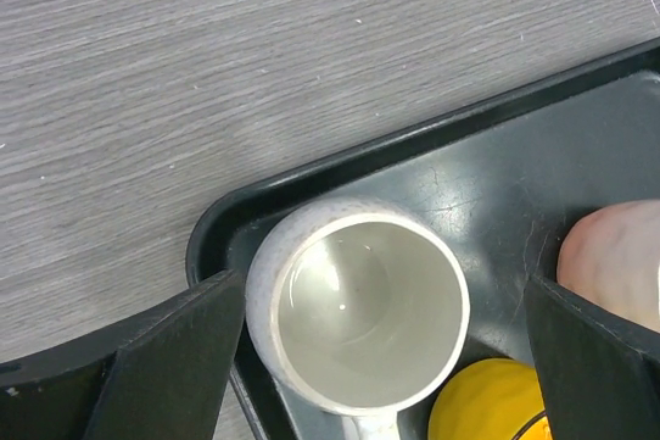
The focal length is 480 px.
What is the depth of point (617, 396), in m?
0.09
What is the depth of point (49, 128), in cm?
22.7
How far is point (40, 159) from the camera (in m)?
0.23
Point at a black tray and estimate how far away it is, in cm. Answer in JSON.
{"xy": [502, 172], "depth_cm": 29.0}
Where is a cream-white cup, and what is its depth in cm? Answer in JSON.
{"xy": [358, 306], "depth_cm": 25.6}
